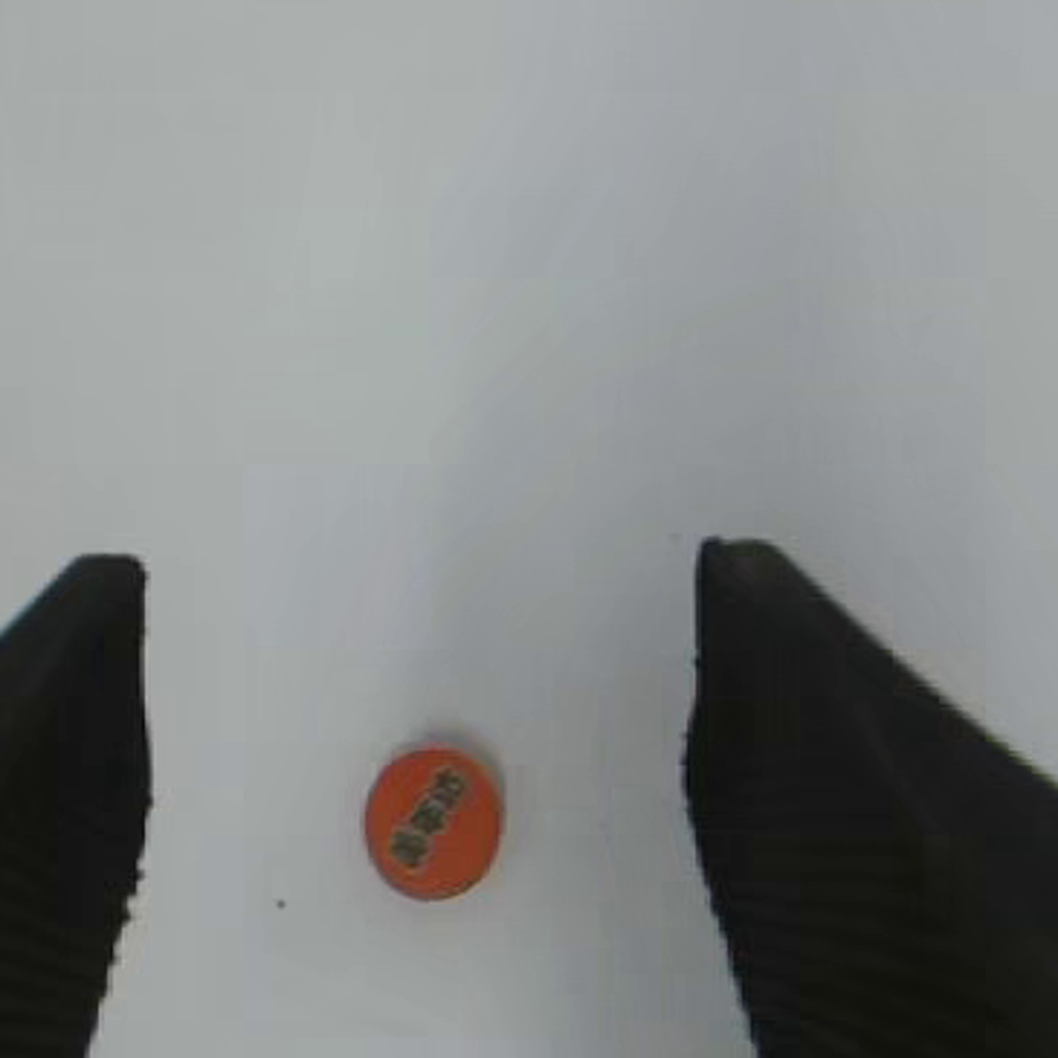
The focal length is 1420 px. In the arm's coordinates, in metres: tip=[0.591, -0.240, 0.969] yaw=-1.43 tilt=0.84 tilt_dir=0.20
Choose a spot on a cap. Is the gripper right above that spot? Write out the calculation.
Cap: at (430, 818)
Where the gripper would land: (463, 855)
Gap right in the picture ~ -0.006 m
Gap up in the picture ~ 0.007 m
Picture right, in the arm's axes = (cos(yaw), sin(yaw)) = (cos(-1.43), sin(-1.43)) = (0.140, -0.990)
Picture up, in the arm's axes = (-sin(yaw), cos(yaw)) = (0.990, 0.140)
Move = gap right * picture right + gap up * picture up = -0.006 * (0.140, -0.990) + 0.007 * (0.990, 0.140) = (0.006, 0.007) m
Goal = tip + move = (0.591, -0.240) + (0.006, 0.007) = (0.597, -0.233) m
Length of the move = sqrt(0.006**2 + 0.007**2) = 0.009 m
Lined up (within 0.02 m)? 0.009 < 0.02, so yes
